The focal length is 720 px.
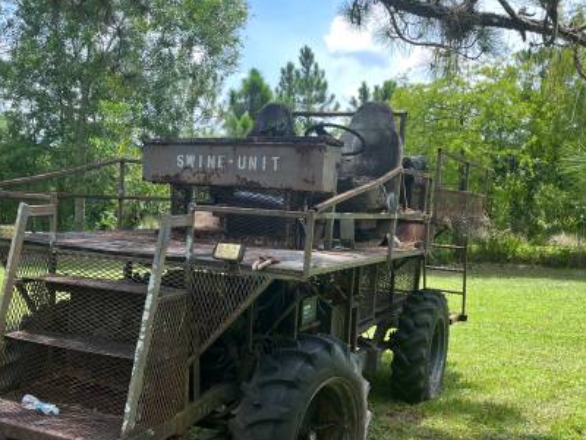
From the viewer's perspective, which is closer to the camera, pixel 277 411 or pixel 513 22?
pixel 277 411

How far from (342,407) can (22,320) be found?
174 centimetres

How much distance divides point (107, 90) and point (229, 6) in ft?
16.6

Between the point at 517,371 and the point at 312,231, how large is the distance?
16.0 feet

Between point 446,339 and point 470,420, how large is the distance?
3.19ft

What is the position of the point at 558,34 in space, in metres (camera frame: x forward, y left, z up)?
(4.62, -1.62, 1.13)

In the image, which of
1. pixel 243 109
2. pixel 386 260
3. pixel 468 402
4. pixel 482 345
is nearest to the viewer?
pixel 386 260

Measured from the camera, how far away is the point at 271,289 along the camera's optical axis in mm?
4009

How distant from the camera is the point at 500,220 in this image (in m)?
22.2

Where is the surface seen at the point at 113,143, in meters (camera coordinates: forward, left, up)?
(20.59, 5.17, 2.22)

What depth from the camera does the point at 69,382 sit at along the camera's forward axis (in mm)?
3612

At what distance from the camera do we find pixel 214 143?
15.1 feet

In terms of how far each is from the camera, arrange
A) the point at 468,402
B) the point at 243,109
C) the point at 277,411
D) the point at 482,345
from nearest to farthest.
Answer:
the point at 277,411 → the point at 468,402 → the point at 482,345 → the point at 243,109

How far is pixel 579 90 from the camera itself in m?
4.45

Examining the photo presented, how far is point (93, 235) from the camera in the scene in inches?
185

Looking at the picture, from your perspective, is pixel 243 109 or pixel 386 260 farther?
pixel 243 109

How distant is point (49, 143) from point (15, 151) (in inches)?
43.1

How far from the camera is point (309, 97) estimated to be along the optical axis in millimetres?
56449

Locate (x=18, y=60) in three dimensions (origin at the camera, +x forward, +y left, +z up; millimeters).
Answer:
(20699, 7972, 4617)

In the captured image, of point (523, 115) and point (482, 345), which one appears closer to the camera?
point (482, 345)

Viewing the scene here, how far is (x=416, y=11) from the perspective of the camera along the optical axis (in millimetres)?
5305

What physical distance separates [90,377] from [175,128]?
1961cm

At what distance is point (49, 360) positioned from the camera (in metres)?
3.68
